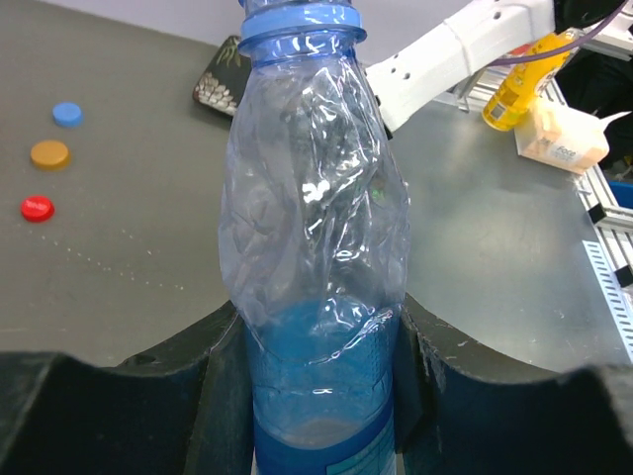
point (x=147, y=148) depth: 51.1cm
point (x=490, y=99) ↔ point (x=460, y=63) distance: 40.3cm
spatial distance point (x=196, y=372) to point (x=147, y=148): 50.9cm
sensor-to-point (x=460, y=63) distance: 40.4cm
real distance point (x=116, y=66) to point (x=307, y=170): 62.9cm
point (x=307, y=170) distance from lens: 8.8cm
point (x=116, y=66) or point (x=262, y=332) farther away: point (x=116, y=66)
range to point (x=196, y=372): 7.0cm
